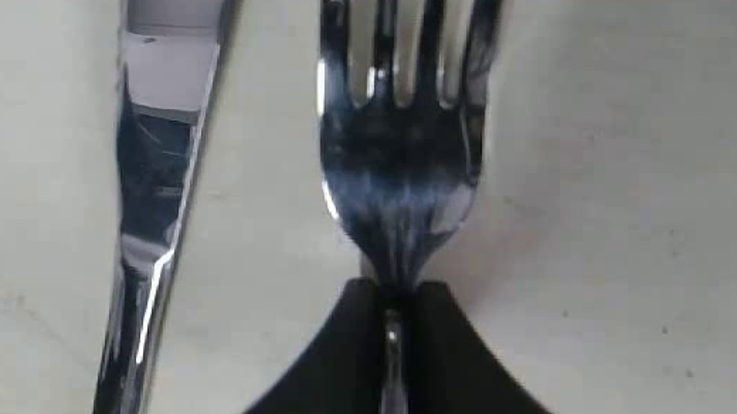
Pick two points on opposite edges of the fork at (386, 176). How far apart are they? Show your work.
True span: about 2.4 cm
Endpoints: (323, 170), (477, 187)
Span in the image = sqrt((477 - 323)^2 + (187 - 170)^2) = 155 px
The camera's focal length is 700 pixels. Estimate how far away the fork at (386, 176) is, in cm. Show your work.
Depth = focal length * true span / span in the image = 700 * 2.4 / 155 = 10.8 cm
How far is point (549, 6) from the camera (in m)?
0.097
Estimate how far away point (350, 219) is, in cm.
10.9
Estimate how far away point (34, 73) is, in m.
0.124
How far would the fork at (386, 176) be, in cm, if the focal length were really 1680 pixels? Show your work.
Depth = focal length * true span / span in the image = 1680 * 2.4 / 155 = 26.0 cm
